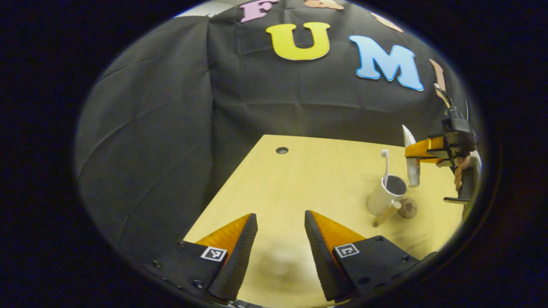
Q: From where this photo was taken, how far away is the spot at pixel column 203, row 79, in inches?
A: 29.1 inches.
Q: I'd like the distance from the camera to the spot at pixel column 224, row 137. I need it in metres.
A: 1.033 metres.
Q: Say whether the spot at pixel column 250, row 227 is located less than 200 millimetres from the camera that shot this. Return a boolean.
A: True
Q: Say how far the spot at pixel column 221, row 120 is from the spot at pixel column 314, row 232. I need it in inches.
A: 40.3 inches.
